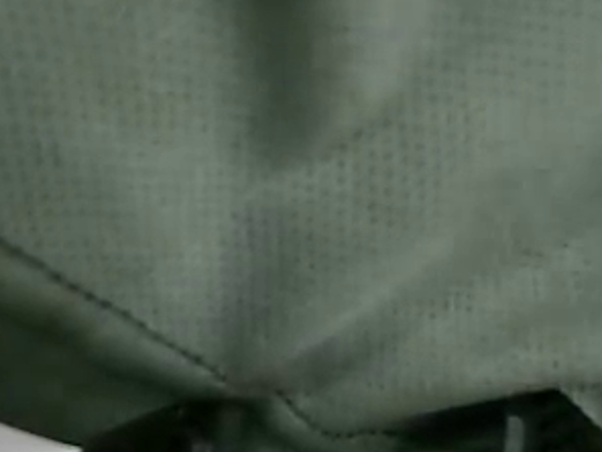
Depth of the spot at pixel <84, 290> from the viewer? Answer in millimeters. Answer in a sentence.

The estimated depth of the spot at pixel <84, 290> from the camera is 104 mm.

Camera-to-hem at <25, 316> range? Answer in millimeters. Answer in a sentence.

In this image, the depth of the hem at <25, 316> is roughly 107 mm.

From this vantage point, how far off is the spot at pixel <188, 11>? Answer in millimeters. Answer in a sentence.

The range from the camera to the spot at pixel <188, 11> is 88 mm.

What's the distance from my viewpoint to the spot at pixel <393, 145>? Answer in millimeters. Answer in a sentence.

From where the picture was taken, the spot at pixel <393, 145> is about 99 mm away.

What's the range from the camera to the spot at pixel <15, 339>? Answer in millimeters. Answer in a sentence.

From the look of it, the spot at pixel <15, 339> is 109 mm from the camera.

